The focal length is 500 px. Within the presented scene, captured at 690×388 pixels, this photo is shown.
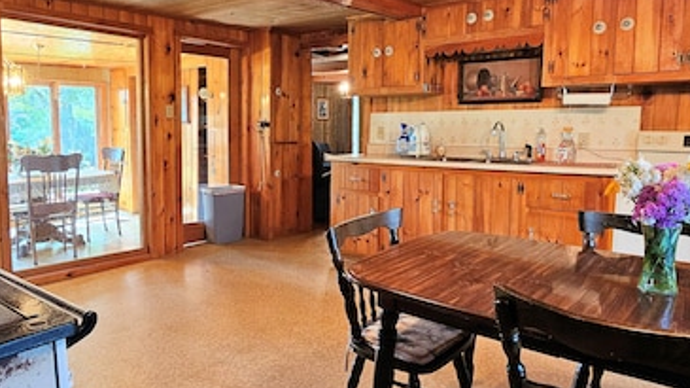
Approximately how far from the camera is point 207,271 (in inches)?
167

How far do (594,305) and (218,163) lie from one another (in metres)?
4.62

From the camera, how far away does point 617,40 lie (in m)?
3.60

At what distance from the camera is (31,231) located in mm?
4343

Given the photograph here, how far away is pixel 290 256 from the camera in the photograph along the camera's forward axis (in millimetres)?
4744

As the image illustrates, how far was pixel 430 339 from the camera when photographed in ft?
6.36

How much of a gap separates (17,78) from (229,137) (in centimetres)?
258

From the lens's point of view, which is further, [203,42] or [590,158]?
[203,42]

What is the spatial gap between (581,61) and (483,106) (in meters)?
0.91

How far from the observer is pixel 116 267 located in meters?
4.27

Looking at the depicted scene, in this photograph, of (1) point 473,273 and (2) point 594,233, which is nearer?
(1) point 473,273

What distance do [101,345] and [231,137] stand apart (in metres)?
3.02

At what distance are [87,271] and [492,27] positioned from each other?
12.8 ft

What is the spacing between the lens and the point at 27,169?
4.31m

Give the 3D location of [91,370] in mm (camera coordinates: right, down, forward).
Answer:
(-1302, 895, 2523)

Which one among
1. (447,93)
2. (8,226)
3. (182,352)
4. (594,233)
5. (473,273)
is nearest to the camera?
(473,273)

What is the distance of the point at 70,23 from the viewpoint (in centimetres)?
384

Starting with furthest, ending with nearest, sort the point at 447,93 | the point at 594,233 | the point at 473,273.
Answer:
the point at 447,93, the point at 594,233, the point at 473,273

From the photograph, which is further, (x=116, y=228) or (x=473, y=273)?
(x=116, y=228)

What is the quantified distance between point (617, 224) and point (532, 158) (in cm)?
213

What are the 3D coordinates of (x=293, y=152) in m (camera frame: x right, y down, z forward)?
(-0.59, -0.48, 5.61)

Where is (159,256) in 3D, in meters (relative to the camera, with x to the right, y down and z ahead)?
(-1.76, 0.58, 4.65)

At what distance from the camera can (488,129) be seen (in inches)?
177
